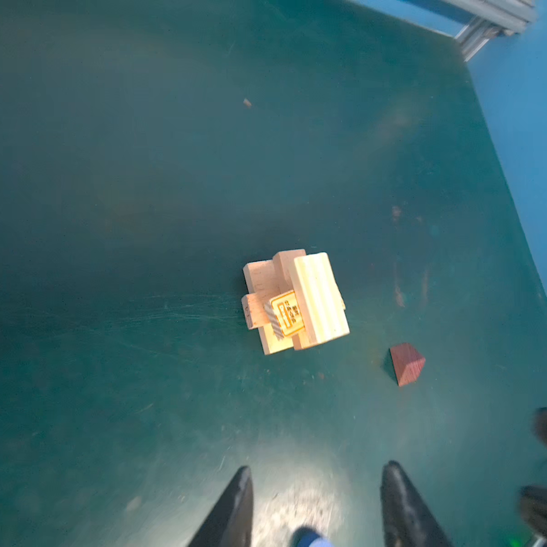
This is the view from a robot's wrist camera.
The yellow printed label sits 0.22 m from the camera.
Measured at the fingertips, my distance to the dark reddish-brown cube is 0.25 m.
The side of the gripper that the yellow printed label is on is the left.
